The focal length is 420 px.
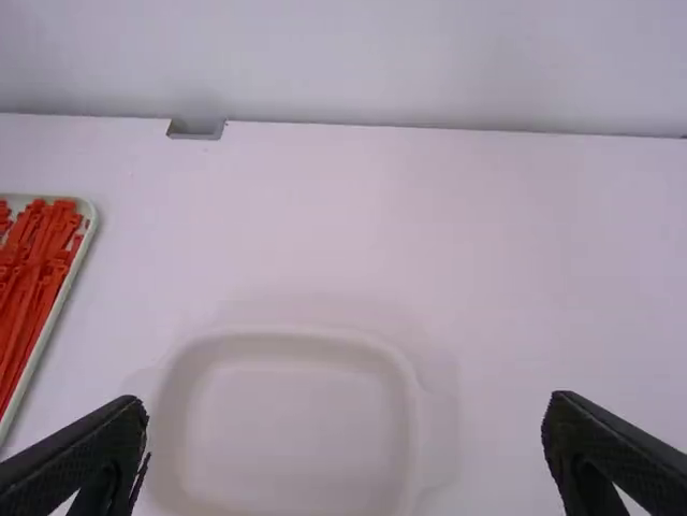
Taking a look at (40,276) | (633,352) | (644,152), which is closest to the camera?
(633,352)

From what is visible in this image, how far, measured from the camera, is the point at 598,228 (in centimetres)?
40.5

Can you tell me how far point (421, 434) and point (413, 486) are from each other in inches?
1.25

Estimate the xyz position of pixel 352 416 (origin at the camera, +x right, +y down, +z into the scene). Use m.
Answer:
(0.006, 0.117, 0.321)

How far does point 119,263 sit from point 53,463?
37.2 cm

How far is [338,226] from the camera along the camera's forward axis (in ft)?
1.357

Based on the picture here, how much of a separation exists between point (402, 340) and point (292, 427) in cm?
11.2

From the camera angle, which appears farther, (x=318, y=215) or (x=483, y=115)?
(x=483, y=115)

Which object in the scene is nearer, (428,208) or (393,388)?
(393,388)

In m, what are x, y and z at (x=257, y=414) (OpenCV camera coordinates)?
(-0.068, 0.117, 0.325)

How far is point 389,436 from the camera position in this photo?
12.18 inches

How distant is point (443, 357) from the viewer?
34.6 centimetres

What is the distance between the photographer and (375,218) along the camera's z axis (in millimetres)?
417

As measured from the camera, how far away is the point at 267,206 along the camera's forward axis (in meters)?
0.427

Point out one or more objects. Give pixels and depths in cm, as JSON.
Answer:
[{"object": "white dish", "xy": [300, 342], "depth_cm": 32.6}]

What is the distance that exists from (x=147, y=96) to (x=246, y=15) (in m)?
0.170

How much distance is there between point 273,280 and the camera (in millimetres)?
386

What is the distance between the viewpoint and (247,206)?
1.403 feet
